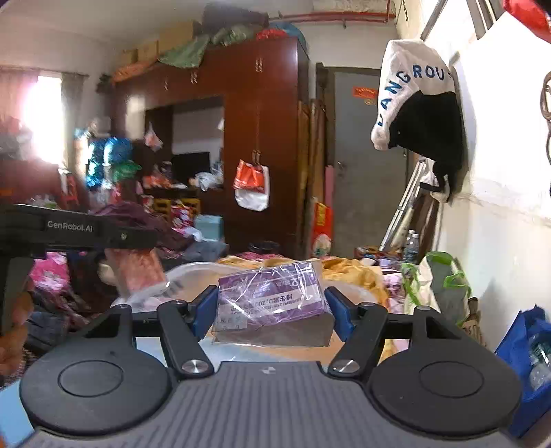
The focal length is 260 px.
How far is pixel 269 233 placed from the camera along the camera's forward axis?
2510 mm

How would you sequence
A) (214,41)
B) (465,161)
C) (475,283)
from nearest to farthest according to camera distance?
(475,283)
(465,161)
(214,41)

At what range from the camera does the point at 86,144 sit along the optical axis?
261.1 centimetres

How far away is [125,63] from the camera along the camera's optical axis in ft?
8.54

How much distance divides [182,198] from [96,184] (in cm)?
122.3

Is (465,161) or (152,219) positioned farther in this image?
(152,219)

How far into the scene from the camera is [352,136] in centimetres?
236.7

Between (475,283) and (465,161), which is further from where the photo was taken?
(465,161)

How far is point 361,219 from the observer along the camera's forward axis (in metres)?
2.52

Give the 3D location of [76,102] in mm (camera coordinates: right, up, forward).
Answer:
(-2770, 1787, 2492)

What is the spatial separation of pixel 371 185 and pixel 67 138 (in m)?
3.87

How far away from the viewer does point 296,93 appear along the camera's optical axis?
213.6 cm

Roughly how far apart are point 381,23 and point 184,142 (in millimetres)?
2895

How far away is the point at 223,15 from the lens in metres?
2.10

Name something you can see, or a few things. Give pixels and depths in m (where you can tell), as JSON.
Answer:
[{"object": "red pack", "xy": [134, 269]}, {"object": "blue bag", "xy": [527, 355]}, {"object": "purple pack", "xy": [272, 296], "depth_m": 0.121}, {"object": "green-handled bag", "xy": [437, 286], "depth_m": 0.615}, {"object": "white basket", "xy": [193, 271], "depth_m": 0.373}]

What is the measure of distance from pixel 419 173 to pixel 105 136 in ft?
11.90

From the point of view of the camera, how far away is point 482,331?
2.056 feet

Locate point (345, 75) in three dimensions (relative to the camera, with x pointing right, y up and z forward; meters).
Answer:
(0.754, 1.590, 2.232)
